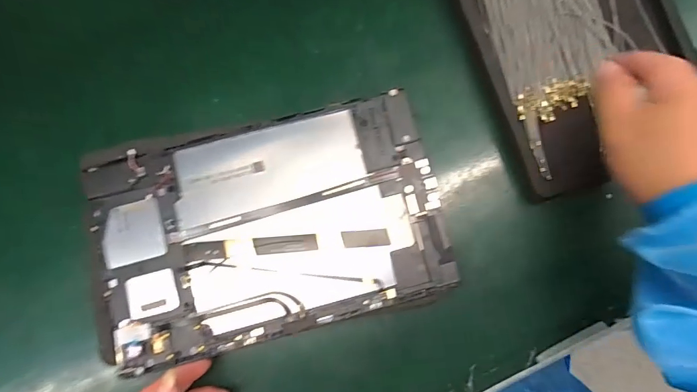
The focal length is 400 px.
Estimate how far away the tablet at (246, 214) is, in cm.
28.5
